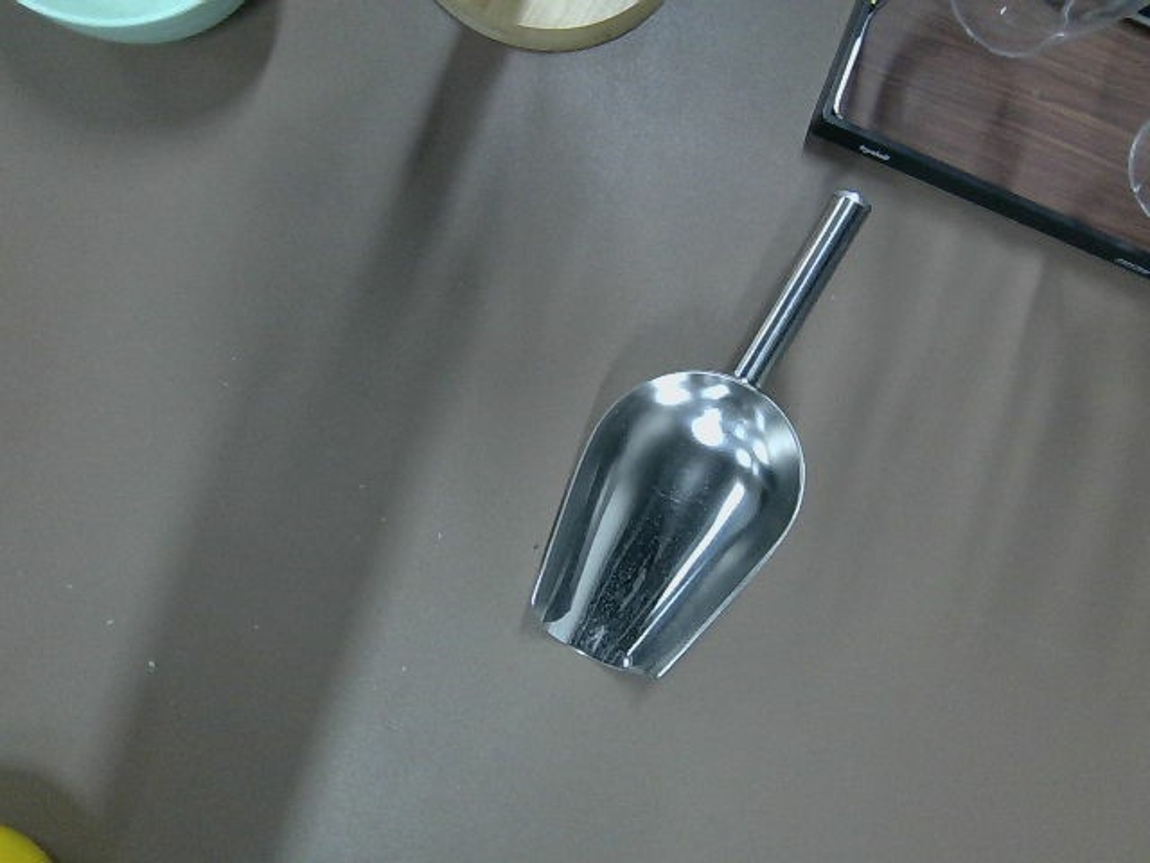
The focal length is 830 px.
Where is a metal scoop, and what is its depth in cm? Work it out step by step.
Location: (685, 493)
Opposite edges: (659, 377), (801, 493)
Apparent span = √((801 − 659)² + (493 − 377)²) = 183 px
Actual span ≈ 8.1 cm
Distance = focal length × actual span ÷ apparent span = 830 × 8.1 ÷ 183 = 36.7 cm
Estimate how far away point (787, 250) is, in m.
0.411
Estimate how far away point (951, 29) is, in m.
0.416
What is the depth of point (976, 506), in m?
0.416
